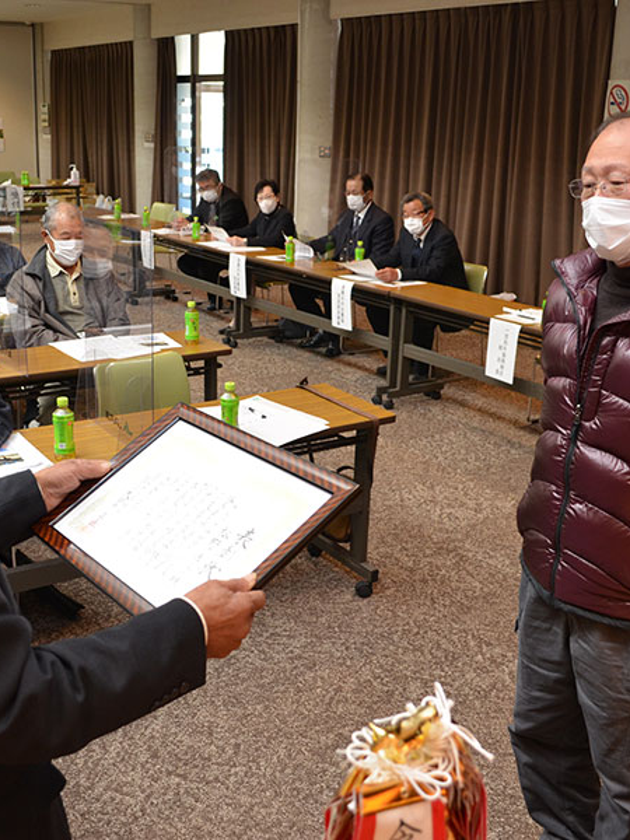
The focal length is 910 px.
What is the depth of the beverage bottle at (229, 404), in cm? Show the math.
Edge pixels: (230, 381), (230, 425)
True size: about 15.9 cm
Size in pixels = 425 - 381 = 44 px
Depth = focal length * true size / size in pixels = 910 * 15.9 / 44 = 328.8 cm
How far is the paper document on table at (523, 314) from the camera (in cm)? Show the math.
Edge pixels: (497, 316), (542, 317)
True size: about 25.9 cm
Size in pixels = sqrt((542 - 497)^2 + (317 - 316)^2) = 45 px
Depth = focal length * true size / size in pixels = 910 * 25.9 / 45 = 523.8 cm
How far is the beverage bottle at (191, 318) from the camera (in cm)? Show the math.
Edge pixels: (191, 300), (191, 342)
True size: about 21.2 cm
Size in pixels = 342 - 300 = 42 px
Depth = focal length * true size / size in pixels = 910 * 21.2 / 42 = 459.3 cm
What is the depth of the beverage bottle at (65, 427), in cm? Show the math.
Edge pixels: (62, 396), (64, 459)
True size: about 20.6 cm
Size in pixels = sqrt((64 - 62)^2 + (459 - 396)^2) = 63 px
Depth = focal length * true size / size in pixels = 910 * 20.6 / 63 = 297.6 cm
